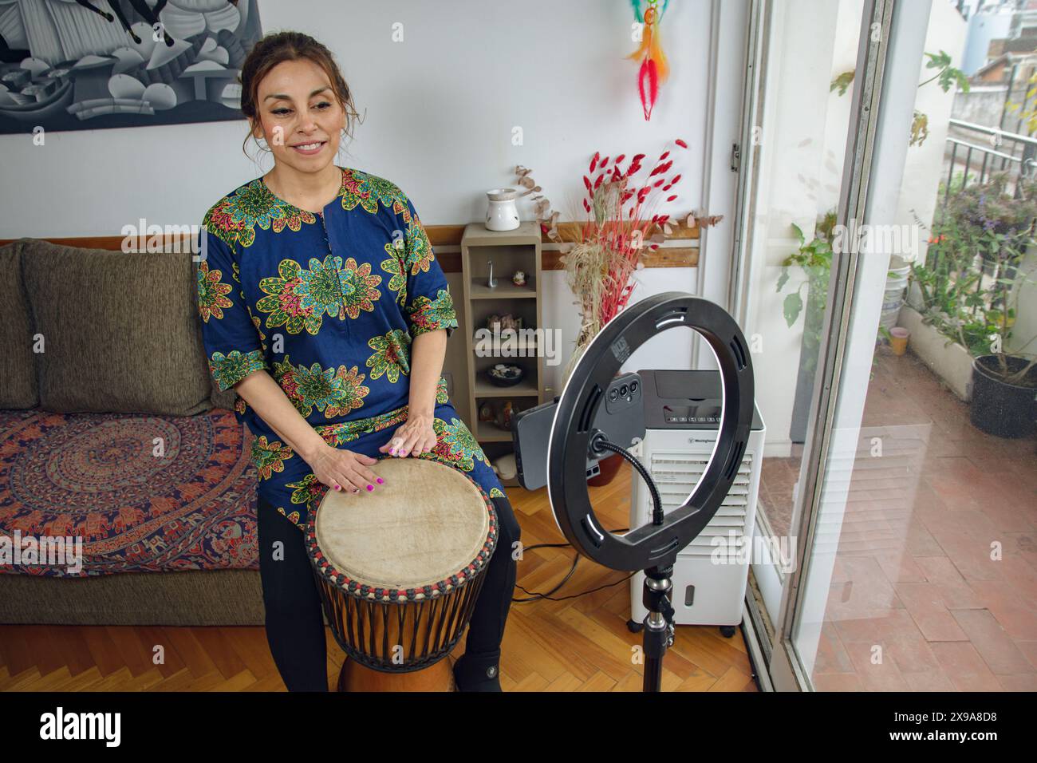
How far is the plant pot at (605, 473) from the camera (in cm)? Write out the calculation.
Opposite edges: (615, 455), (597, 487)
True span ≈ 13.1 cm
Span in the image = √((615 − 597)² + (487 − 455)²) = 37 px
Focal length ≈ 770 px
Depth = focal length × true span / span in the image = 770 × 13.1 / 37 = 272.6 cm
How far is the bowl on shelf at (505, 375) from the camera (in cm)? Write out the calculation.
Opposite edges: (486, 373), (524, 373)
True span ≈ 13.6 cm
Span in the image = 524 − 486 = 38 px
Depth = focal length × true span / span in the image = 770 × 13.6 / 38 = 275.6 cm
